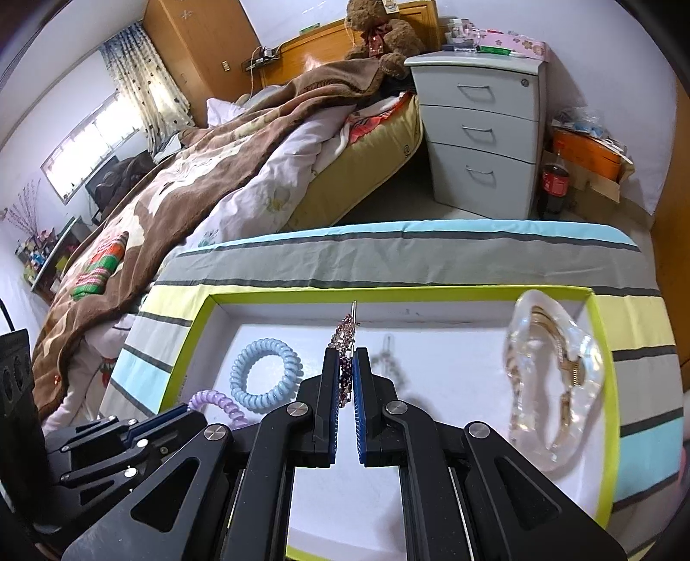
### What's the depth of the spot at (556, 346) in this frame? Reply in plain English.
Measured from the camera, the spot at (556, 346) is 4.0 inches away.

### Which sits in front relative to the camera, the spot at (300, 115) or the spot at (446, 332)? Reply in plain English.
In the comparison between the spot at (300, 115) and the spot at (446, 332), the closer to the camera is the spot at (446, 332).

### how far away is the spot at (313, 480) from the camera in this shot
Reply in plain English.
From the lens, the spot at (313, 480) is about 4.9 inches away.

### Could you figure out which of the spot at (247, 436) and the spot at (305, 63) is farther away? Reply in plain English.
When the spot at (247, 436) and the spot at (305, 63) are compared by camera distance, the farther is the spot at (305, 63).

